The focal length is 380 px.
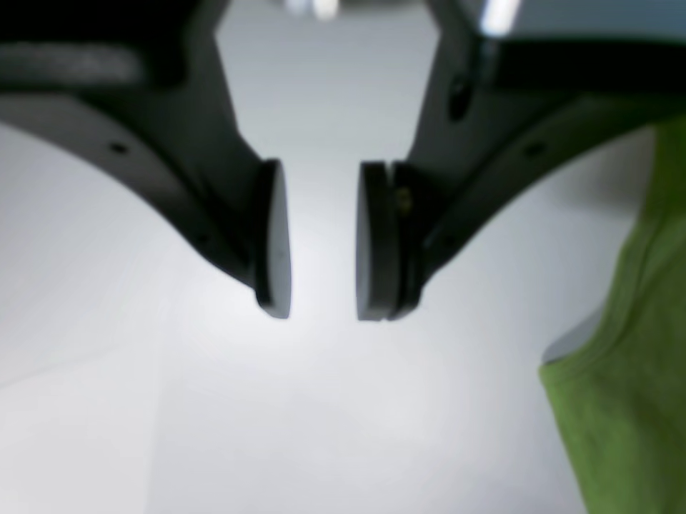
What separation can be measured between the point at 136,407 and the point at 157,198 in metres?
0.315

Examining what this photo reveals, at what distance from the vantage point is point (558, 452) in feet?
0.631

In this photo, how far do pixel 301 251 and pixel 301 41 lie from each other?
0.120 m

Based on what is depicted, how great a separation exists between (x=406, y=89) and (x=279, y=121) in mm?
77

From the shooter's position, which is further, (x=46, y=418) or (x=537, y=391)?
(x=46, y=418)

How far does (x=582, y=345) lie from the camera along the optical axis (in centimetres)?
18.3

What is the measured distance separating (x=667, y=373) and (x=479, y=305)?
0.255 feet

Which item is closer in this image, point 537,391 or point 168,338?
point 537,391

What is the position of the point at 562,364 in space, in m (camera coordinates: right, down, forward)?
(0.102, 0.050, 0.184)

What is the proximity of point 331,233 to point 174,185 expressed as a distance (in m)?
0.164

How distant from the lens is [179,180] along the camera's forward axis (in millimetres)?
60

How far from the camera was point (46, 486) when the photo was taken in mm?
386

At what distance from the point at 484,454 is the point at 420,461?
3.5cm

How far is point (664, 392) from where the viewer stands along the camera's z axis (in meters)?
0.170

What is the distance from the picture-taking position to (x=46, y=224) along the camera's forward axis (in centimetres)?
32.9

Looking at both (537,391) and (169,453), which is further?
(169,453)

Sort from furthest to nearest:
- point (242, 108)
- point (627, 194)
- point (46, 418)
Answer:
point (46, 418)
point (242, 108)
point (627, 194)

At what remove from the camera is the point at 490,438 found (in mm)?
204

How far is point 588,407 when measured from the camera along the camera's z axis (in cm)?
18.1

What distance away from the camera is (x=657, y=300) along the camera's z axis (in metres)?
0.169

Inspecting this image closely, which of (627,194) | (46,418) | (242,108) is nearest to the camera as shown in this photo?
(627,194)

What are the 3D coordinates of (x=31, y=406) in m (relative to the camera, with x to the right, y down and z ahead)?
(-0.313, 0.151, 0.376)

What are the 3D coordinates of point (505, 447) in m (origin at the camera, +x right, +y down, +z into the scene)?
(0.083, 0.098, 0.202)
